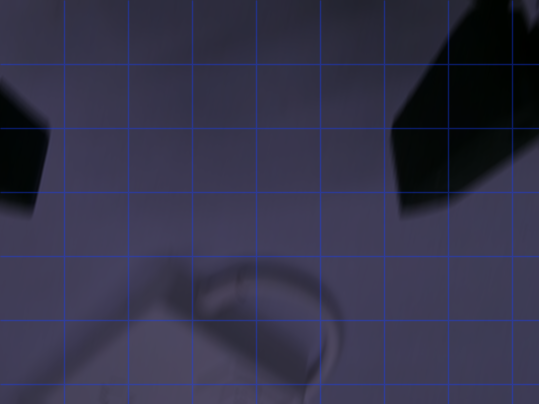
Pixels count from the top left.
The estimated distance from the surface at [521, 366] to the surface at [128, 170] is eight inches.
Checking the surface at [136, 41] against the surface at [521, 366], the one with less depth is the surface at [136, 41].
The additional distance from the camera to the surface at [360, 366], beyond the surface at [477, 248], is two inches.
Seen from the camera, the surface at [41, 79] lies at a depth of five inches.
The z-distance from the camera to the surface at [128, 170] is five inches.
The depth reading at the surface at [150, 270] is six inches.
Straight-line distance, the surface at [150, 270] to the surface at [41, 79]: four inches.
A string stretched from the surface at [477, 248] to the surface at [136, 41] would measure six inches.
